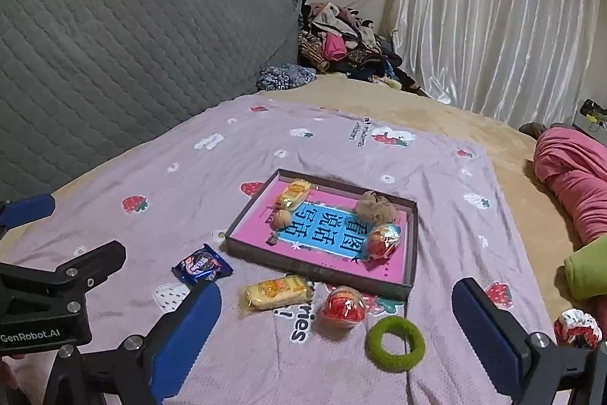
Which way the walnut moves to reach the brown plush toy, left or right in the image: right.
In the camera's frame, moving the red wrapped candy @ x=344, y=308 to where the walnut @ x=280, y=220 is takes 10.8 centimeters left, 9.4 centimeters up and 16.4 centimeters forward.
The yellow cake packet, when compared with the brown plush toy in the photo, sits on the left.
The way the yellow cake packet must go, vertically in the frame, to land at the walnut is up.
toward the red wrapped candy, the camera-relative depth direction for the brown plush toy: closer
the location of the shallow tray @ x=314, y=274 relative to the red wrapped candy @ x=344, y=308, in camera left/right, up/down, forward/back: 4.4 centimeters left, 1.7 centimeters up and 9.6 centimeters forward
